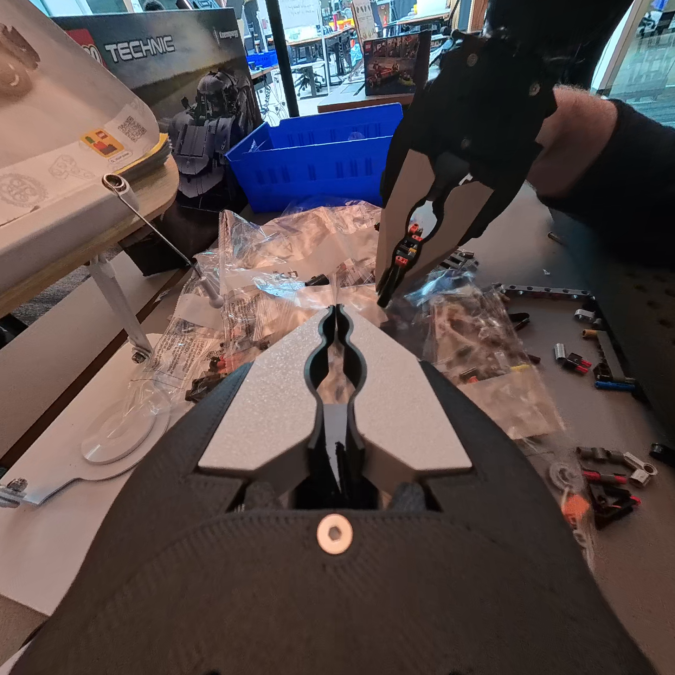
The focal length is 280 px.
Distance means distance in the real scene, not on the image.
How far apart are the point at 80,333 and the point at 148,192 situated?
0.28 metres

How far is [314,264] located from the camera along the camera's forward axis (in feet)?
1.09

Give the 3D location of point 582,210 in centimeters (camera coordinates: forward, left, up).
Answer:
(26.5, -22.9, 11.9)

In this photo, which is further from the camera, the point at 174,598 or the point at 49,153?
the point at 49,153

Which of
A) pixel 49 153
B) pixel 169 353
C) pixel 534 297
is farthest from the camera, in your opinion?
pixel 534 297

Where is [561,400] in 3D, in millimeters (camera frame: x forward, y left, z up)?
(225, -178, -50)

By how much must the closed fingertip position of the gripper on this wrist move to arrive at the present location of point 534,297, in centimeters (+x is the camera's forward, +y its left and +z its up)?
(15.0, -21.0, 2.7)

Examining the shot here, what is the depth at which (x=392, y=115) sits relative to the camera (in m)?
0.55

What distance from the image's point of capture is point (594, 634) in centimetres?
4.2

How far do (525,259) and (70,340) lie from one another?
0.58 metres

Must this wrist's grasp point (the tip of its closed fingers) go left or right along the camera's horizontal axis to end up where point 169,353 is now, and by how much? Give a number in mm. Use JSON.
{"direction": "left", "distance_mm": 165}

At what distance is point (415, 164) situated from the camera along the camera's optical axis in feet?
0.64

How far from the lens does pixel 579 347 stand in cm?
25.4

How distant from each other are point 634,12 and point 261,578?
16.249 feet

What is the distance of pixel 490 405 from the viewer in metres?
0.22

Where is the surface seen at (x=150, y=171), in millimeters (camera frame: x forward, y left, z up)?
(206, 136, 121)

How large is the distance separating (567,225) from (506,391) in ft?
0.85

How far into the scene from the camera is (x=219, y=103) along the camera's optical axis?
1.551ft

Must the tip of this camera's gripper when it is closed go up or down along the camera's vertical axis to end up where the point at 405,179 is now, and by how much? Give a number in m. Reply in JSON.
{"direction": "up", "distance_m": 0.096}

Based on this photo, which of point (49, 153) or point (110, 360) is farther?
point (110, 360)

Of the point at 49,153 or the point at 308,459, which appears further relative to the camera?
the point at 49,153

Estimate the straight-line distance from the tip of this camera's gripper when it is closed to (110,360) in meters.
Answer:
0.31

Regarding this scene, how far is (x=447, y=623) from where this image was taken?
4.0cm

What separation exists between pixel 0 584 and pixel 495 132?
43.8cm

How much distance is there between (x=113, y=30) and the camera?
0.31 meters

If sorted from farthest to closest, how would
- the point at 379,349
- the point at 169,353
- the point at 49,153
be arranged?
1. the point at 169,353
2. the point at 49,153
3. the point at 379,349

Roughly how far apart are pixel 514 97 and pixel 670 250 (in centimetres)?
21.5
